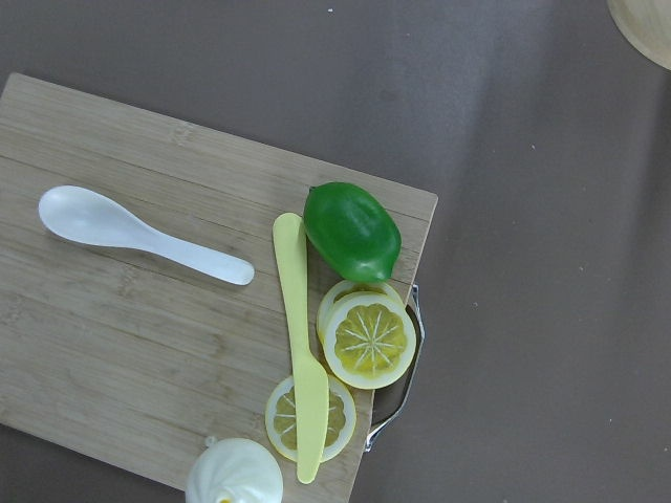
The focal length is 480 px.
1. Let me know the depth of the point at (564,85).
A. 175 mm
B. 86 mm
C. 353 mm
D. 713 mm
C
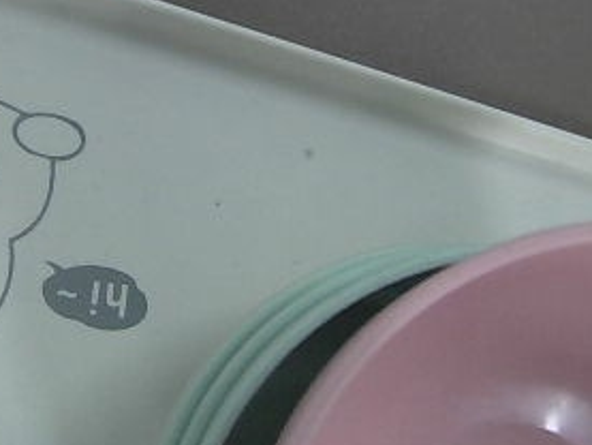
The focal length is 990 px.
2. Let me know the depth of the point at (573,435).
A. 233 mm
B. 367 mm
A
